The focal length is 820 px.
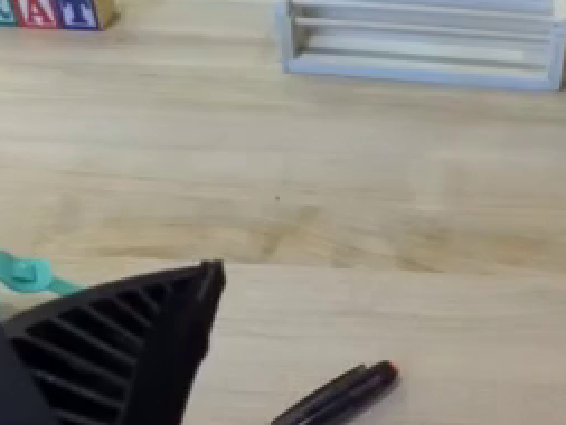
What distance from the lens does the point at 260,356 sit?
0.367 m

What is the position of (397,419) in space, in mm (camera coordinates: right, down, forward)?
(47, 85, 335)

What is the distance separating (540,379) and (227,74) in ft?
0.996

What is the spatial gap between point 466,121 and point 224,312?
0.650 ft

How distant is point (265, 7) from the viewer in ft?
2.039

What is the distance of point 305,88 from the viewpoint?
1.747 ft

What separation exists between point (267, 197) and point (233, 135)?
6.4cm

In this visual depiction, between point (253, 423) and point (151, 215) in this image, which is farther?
point (151, 215)

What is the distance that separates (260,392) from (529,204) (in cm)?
17.8

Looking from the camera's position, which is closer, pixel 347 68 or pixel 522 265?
pixel 522 265

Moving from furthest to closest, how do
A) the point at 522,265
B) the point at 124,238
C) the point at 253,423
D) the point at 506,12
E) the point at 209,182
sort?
the point at 506,12, the point at 209,182, the point at 124,238, the point at 522,265, the point at 253,423

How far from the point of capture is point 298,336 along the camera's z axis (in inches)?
14.72

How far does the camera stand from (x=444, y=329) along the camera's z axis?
0.367 metres

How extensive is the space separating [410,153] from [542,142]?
7.9cm

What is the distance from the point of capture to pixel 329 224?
16.89 inches

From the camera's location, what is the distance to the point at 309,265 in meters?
0.407

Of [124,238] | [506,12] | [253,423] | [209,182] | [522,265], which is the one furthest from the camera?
[506,12]

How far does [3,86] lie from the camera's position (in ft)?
1.832

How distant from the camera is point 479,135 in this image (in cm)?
47.6

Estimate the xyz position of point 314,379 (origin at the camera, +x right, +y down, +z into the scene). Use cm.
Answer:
(1.4, 7.2, 35.4)

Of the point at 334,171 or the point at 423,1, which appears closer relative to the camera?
the point at 334,171

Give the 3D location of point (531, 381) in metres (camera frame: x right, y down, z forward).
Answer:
(0.106, 0.073, 0.340)

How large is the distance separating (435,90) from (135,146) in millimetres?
188
